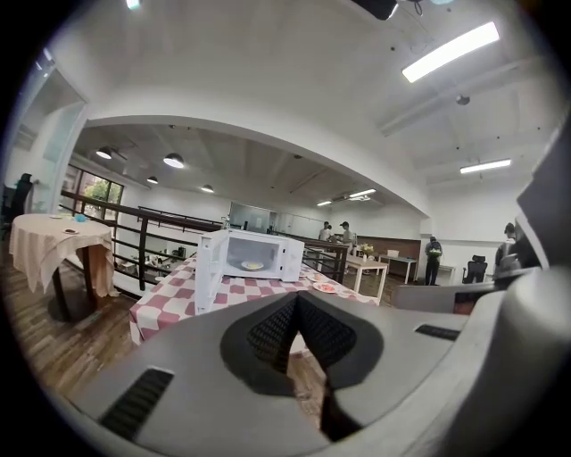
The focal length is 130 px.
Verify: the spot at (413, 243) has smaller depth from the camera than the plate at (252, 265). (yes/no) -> No
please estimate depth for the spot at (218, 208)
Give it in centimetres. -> 471 cm
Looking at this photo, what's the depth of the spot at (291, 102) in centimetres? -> 153 cm
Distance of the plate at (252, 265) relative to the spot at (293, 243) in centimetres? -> 28 cm
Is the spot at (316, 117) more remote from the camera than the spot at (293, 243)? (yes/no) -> Yes
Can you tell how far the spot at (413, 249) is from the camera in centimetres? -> 364 cm
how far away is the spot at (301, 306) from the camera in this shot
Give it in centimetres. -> 10 cm
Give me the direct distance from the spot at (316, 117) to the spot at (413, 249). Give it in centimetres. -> 494 cm
